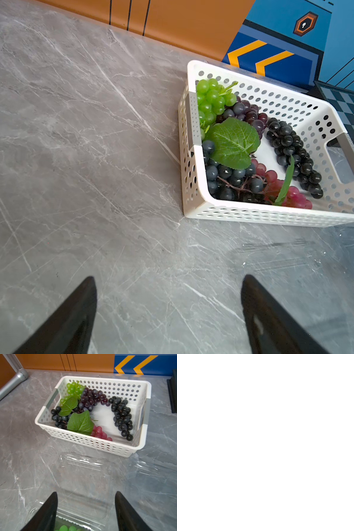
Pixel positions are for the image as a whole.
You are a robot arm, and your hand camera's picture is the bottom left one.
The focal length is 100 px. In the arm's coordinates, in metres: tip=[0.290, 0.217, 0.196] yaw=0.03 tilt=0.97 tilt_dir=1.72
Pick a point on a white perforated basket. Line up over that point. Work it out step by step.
White perforated basket: at (101, 447)
Going straight down, the gripper lands at: (99, 498)
Offset right in the image ≈ 0.013 m
Offset up in the image ≈ 0.120 m
Image right, in the arm's axes = (cos(yaw), sin(yaw)) = (cos(0.03), sin(0.03)) = (1.000, 0.030)
Image up, in the arm's axes = (-sin(yaw), cos(yaw)) = (-0.030, 1.000)
Move = offset right · image right + offset up · image up = 0.013 · (1.000, 0.030) + 0.120 · (-0.030, 1.000) = (0.009, 0.120) m
New position = tip + move = (0.290, 0.217) + (0.009, 0.120) = (0.299, 0.337) m
Distance to move = √(0.009² + 0.120²) = 0.120 m
Lined up to begin with (within 0.02 m)? 0.120 ≥ 0.02, so no
